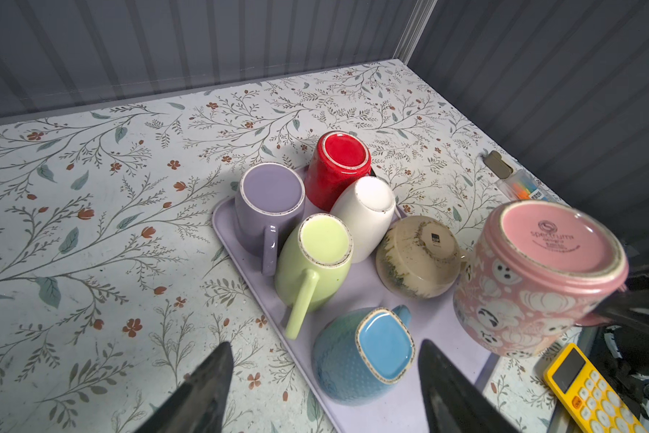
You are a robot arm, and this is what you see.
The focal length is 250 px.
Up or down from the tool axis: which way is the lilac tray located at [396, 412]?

Down.

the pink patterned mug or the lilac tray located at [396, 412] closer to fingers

The pink patterned mug.

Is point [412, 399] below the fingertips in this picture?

Yes.

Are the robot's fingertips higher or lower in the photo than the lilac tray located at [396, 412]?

Higher.

